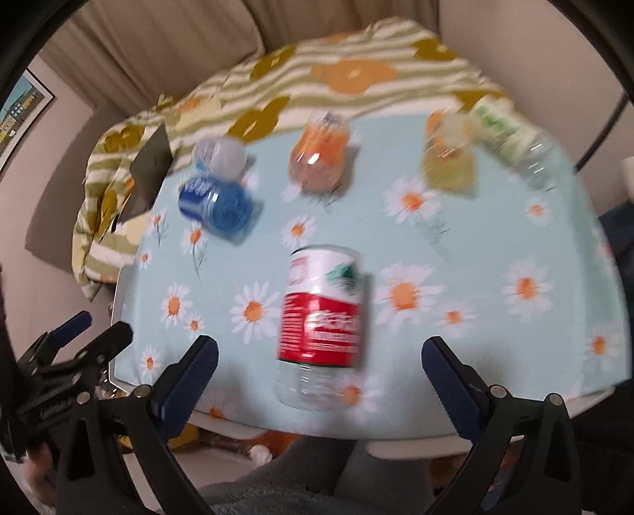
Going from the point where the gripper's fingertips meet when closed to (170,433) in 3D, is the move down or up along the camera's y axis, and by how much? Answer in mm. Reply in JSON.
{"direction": "down", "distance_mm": 20}

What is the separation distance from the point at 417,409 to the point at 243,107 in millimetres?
1013

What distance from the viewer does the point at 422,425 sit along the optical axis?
0.169 meters

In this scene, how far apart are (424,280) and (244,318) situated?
190 mm

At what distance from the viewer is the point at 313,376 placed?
165mm

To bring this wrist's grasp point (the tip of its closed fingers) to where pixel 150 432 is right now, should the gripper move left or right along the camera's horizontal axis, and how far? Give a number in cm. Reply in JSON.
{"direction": "left", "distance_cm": 4.9}

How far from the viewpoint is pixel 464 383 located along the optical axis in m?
0.070

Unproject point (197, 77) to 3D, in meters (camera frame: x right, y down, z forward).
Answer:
(-0.746, -1.190, 1.011)

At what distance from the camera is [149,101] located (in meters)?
1.061

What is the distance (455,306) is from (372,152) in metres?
0.207

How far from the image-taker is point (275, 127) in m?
0.589

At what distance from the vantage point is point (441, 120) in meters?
0.200

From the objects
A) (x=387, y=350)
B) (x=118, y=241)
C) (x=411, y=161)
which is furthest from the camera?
(x=118, y=241)

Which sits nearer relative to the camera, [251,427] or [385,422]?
[385,422]

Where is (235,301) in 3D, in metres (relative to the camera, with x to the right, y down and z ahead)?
(-0.094, 0.036, 0.264)

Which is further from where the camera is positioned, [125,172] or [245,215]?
[125,172]

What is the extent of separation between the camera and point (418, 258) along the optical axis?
0.727 feet

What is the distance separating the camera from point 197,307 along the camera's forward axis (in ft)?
0.910

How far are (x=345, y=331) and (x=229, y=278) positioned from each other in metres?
0.166

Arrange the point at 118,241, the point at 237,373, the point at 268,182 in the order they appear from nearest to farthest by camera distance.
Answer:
1. the point at 237,373
2. the point at 268,182
3. the point at 118,241

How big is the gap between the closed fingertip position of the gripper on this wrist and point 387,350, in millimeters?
102

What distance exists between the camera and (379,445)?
16.4 cm

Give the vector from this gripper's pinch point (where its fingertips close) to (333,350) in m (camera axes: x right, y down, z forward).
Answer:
(0.010, 0.022, 0.038)

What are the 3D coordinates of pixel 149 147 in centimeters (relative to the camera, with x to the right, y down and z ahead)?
(-58.4, -42.3, 61.2)

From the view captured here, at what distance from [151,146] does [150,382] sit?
0.779 m

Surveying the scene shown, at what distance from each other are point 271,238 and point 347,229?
0.290 feet

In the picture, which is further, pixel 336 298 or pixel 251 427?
pixel 251 427
